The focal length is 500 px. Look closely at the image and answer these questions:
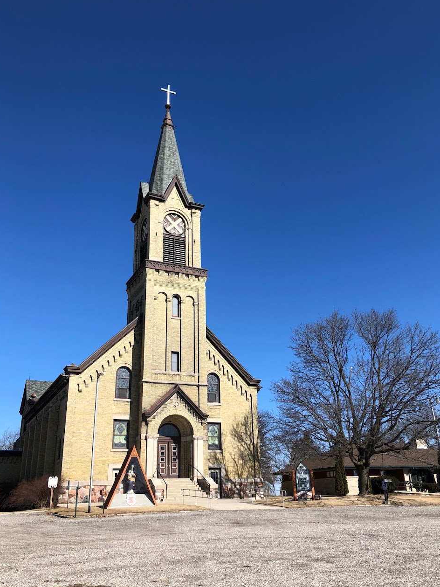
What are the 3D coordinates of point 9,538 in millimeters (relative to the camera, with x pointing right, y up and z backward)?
(-6272, -7302, -14965)

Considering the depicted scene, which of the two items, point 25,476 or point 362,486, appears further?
point 25,476

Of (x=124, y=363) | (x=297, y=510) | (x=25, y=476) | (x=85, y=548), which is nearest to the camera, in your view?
(x=85, y=548)

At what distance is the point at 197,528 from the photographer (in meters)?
16.5

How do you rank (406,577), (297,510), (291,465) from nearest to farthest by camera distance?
(406,577), (297,510), (291,465)

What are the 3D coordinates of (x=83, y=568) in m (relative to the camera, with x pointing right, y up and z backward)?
(-2.56, -5.15, -9.41)

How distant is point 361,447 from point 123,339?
1734 centimetres

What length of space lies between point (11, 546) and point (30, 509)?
821 inches

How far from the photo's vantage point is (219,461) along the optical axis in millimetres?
35141

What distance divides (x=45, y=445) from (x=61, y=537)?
26520 mm

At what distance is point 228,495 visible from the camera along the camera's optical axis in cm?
3474

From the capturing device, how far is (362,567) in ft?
29.8

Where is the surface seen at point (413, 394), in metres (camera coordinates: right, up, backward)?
(11.63, -6.05, -29.80)

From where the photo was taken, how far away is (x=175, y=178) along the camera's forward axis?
40554mm

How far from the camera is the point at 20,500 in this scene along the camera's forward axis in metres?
32.2

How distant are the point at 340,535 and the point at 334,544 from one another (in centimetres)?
191

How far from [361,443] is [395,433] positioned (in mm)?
2224

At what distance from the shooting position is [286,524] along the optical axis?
17.2 m

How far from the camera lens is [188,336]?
120ft

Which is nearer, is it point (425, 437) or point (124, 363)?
point (425, 437)

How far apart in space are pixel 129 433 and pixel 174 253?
13819 millimetres

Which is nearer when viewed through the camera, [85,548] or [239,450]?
[85,548]

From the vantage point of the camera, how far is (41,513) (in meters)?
26.4
